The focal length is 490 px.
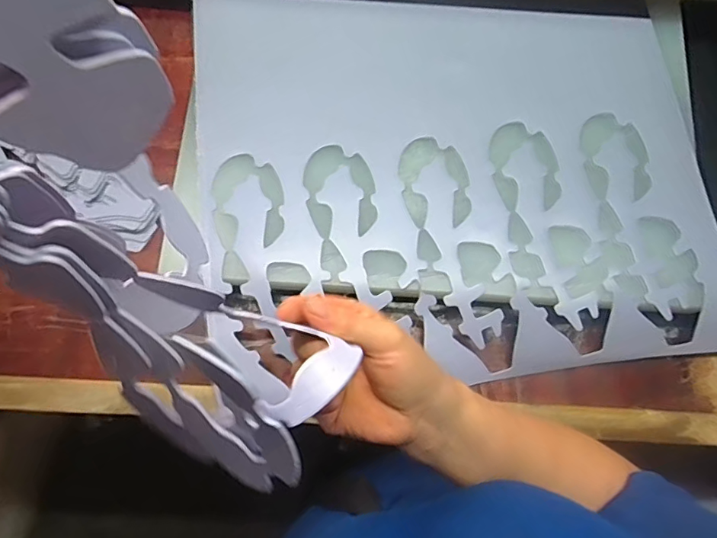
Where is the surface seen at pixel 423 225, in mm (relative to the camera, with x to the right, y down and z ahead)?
(72, -48, 535)

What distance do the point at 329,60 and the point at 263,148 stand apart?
0.15m

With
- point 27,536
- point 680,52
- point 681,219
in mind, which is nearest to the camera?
point 681,219

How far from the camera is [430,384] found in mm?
295

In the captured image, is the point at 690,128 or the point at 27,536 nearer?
the point at 690,128

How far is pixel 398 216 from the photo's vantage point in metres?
0.54

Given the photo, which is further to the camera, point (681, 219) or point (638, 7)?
point (638, 7)

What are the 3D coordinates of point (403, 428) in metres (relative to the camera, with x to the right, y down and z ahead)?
(0.028, 0.097, 0.297)

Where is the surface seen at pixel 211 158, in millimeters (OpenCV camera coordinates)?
(-165, -125, 563)

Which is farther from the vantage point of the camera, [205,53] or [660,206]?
[205,53]

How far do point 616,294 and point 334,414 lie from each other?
1.186 feet

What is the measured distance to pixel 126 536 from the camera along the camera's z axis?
122.0 centimetres

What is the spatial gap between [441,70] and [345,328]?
433 mm

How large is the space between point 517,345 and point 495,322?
0.130 feet

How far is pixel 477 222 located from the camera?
53.4 centimetres

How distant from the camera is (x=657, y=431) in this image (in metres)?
0.49

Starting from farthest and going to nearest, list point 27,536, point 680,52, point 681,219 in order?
point 27,536 → point 680,52 → point 681,219

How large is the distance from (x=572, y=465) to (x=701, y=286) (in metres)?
0.30

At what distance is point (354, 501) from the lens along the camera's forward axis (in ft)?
1.39

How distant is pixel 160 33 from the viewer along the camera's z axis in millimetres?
653

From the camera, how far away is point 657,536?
29.1cm

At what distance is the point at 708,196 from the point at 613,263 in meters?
0.14

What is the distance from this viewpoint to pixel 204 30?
600mm
